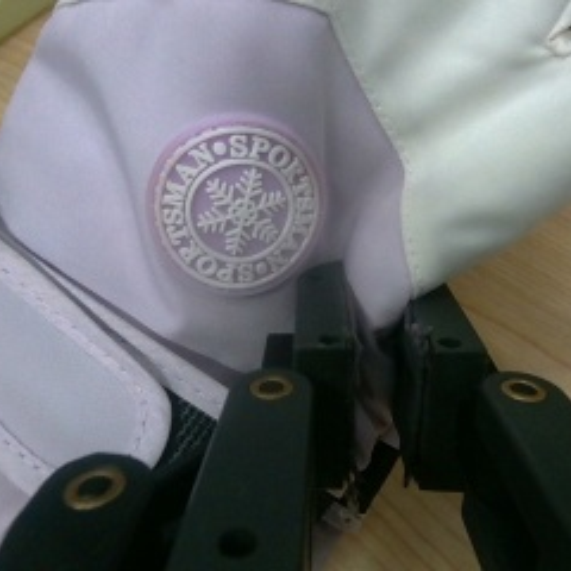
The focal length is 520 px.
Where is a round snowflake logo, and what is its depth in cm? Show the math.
Position in the image: (236, 186)
Edge pixels: (237, 124), (237, 289)
Size in pixels = 289 - 124 = 165 px
Real size ≈ 2.9 cm
Depth = focal length × real size / size in pixels = 520 × 2.9 / 165 = 9.1 cm
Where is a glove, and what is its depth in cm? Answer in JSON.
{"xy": [248, 139], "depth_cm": 9.0}
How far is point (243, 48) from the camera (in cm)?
8.8
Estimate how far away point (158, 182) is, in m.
0.091
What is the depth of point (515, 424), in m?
0.065
